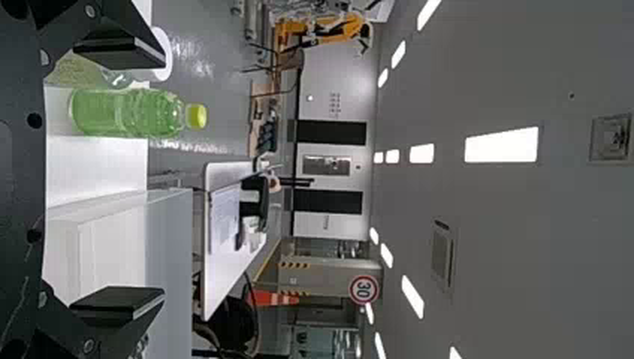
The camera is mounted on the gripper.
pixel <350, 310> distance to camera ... 8.3m
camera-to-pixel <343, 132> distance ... 8.4m
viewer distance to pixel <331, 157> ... 8.2m
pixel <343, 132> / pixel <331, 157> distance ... 0.8m
